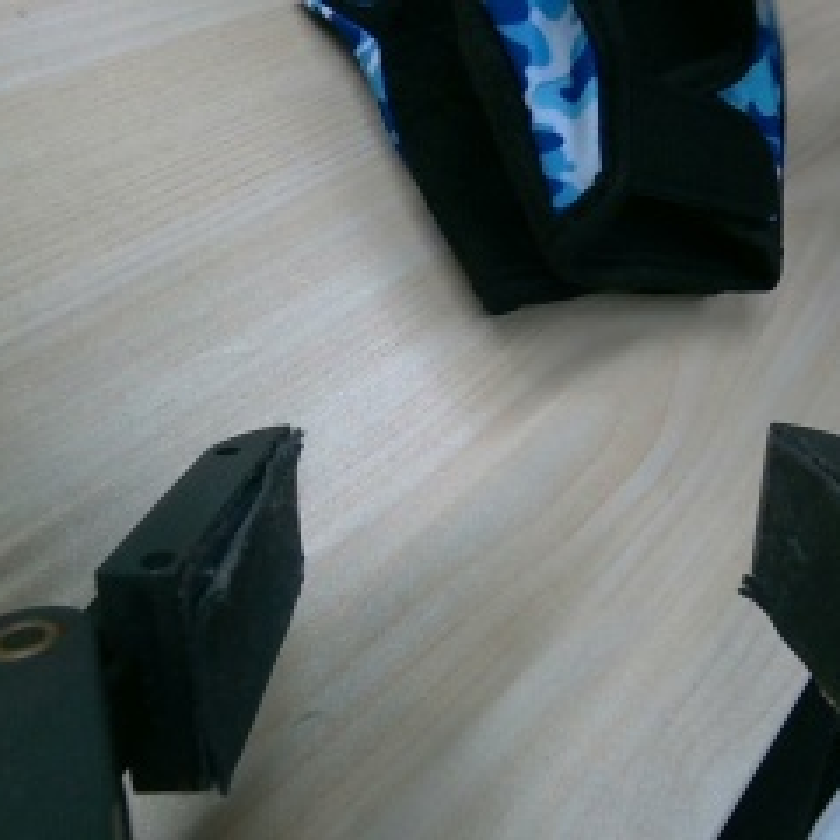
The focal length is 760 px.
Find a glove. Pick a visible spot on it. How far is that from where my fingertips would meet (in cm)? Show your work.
Where the fingertips would meet: at (537, 470), depth ≈ 11.4 cm
Glove: at (607, 141), depth ≈ 14.0 cm
Forward = object depth - fingertip depth = 14.0 - 11.4 = 2.6 cm
Right of the fingertips ≈ 1.5 cm
Down from the fingertips ≈ -5.9 cm
Distance = √(forward² + right² + down²) = √(2.6² + 1.5² + (-5.9)²) = 6.6 cm
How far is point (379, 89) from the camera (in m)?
0.18
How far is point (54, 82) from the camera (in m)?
0.16
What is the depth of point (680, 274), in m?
0.17
